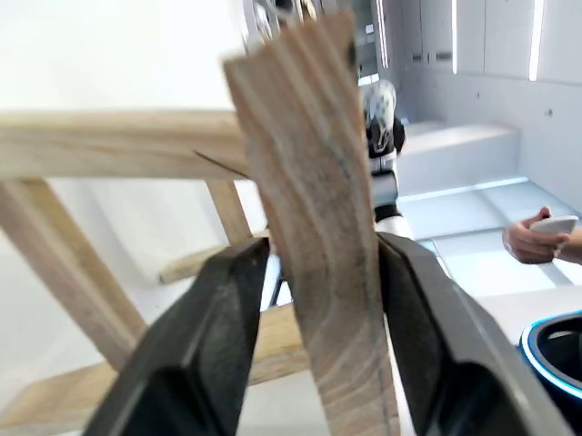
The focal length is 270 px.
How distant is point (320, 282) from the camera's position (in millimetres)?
85

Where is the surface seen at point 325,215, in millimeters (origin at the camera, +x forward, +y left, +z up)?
(79, -8, 5)

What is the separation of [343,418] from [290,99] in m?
0.118

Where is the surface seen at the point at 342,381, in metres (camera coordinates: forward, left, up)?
(0.100, -0.016, -0.053)

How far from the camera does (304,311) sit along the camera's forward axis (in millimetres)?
89

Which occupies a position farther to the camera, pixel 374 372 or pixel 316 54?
pixel 374 372

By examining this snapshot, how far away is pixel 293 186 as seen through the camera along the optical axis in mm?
78

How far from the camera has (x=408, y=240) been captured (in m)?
0.080

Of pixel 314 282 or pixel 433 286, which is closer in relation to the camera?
pixel 433 286

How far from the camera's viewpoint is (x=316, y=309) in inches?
3.47

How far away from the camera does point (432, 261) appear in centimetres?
6.9

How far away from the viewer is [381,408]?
4.22 inches

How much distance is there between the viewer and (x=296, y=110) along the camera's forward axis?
0.070m

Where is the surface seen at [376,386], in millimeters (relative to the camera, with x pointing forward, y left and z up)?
(99, -28, -55)

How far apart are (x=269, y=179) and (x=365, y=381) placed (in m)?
0.079

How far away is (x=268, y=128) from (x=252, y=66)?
1.4 cm

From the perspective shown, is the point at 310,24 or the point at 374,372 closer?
the point at 310,24

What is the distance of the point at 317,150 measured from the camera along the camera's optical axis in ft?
0.242

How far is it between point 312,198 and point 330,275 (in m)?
0.024

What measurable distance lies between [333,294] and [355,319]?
0.012 meters
